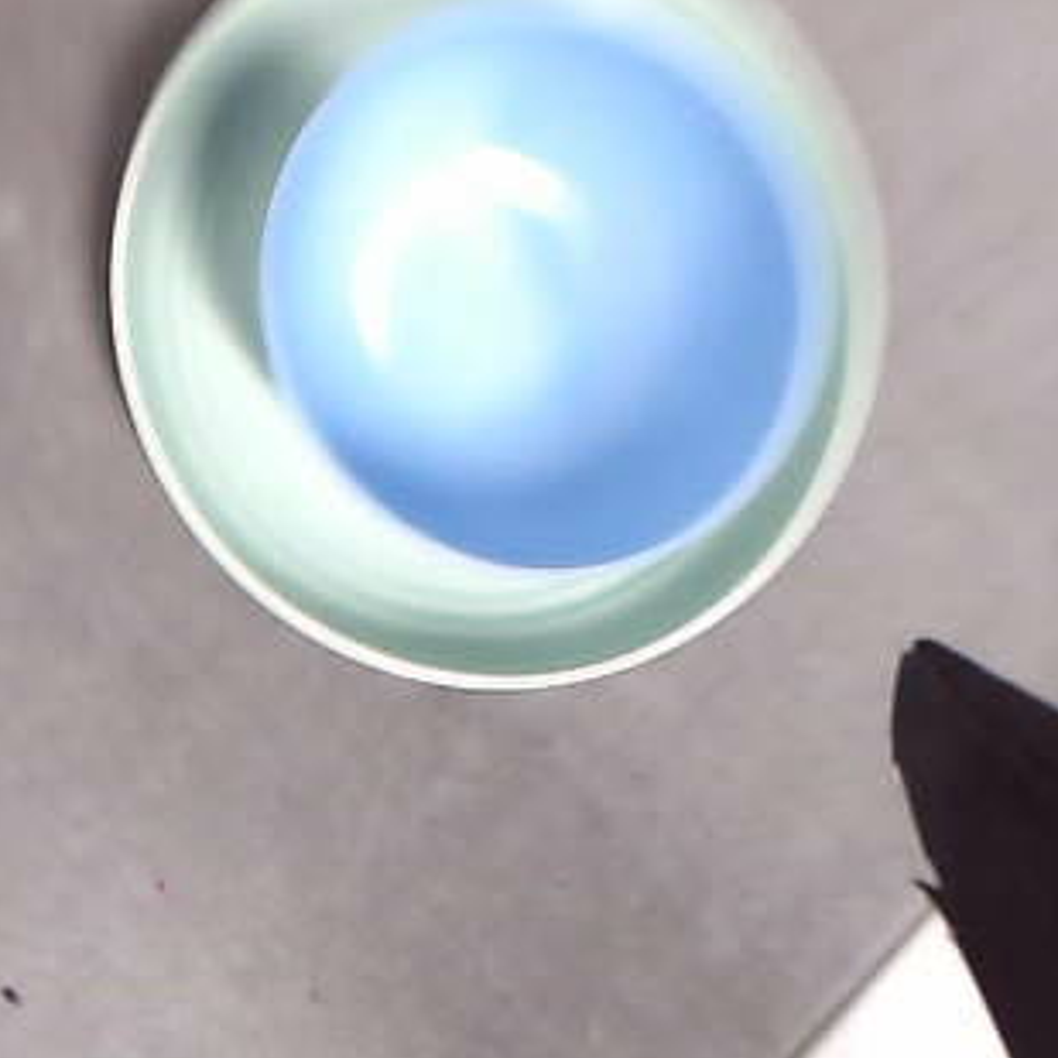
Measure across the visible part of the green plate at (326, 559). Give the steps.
Actual size: about 21.7 cm
Edges: (114, 284), (885, 284)
Apparent size = 885 - 114 = 771 px
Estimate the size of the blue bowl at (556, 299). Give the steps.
Actual size: about 14.1 cm
Edges: (371, 55), (735, 509)
Apparent size = sqrt((735 - 371)^2 + (509 - 55)^2) = 582 px
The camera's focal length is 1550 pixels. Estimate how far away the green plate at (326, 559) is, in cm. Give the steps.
Distance from the camera = focal length * actual size / apparent size = 1550 * 21.7 / 771 = 43.6 cm
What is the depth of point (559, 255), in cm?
41.9
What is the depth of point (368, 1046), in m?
0.396
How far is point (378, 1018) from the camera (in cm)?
39.7
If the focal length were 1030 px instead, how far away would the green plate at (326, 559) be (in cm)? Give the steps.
Distance from the camera = focal length * actual size / apparent size = 1030 * 21.7 / 771 = 29.0 cm
